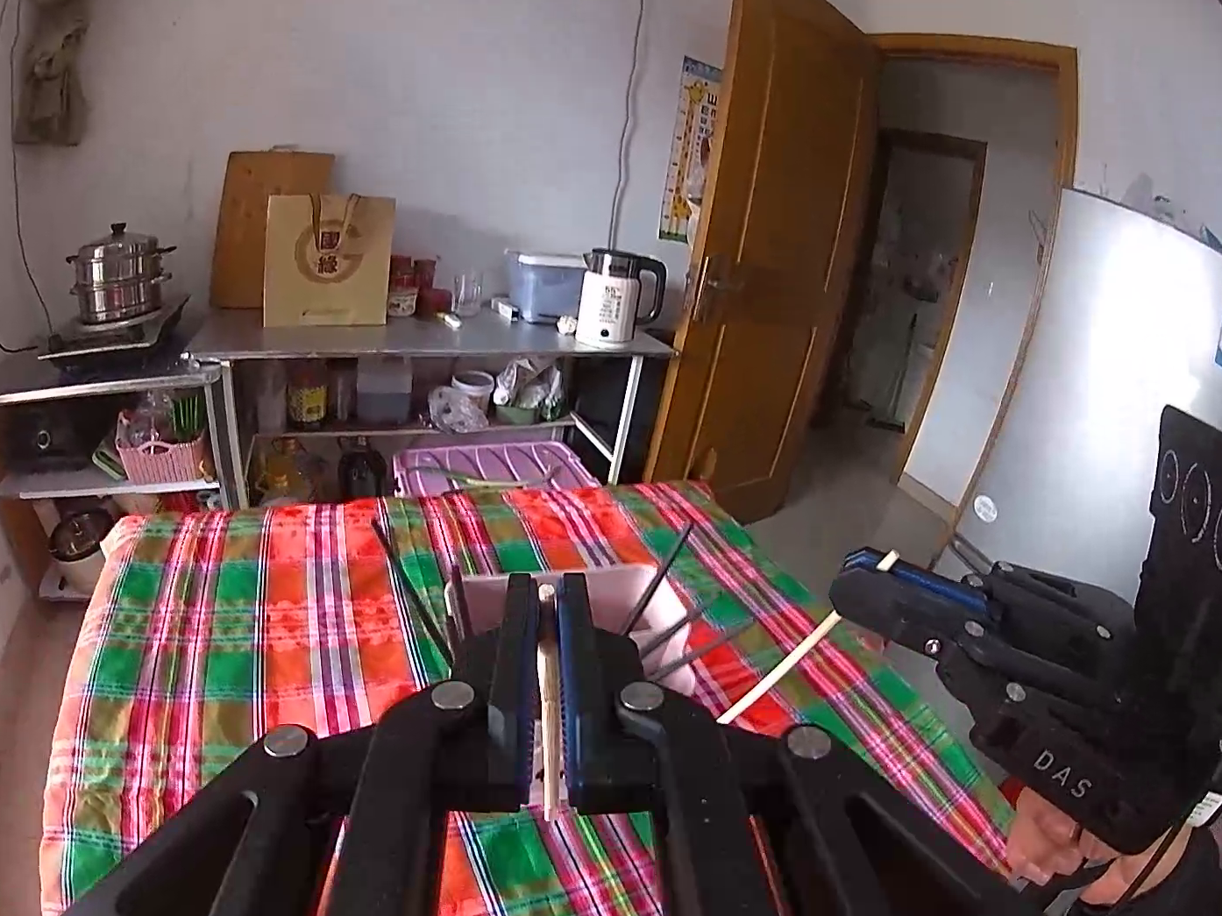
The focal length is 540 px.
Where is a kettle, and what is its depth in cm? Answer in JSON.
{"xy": [607, 320], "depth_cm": 129.2}
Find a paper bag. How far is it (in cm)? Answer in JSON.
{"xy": [325, 245], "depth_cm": 111.1}
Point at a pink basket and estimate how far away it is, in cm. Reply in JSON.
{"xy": [159, 463], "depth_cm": 97.1}
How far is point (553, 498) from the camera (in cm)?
69.7
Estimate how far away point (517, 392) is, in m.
1.622
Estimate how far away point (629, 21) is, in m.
1.306
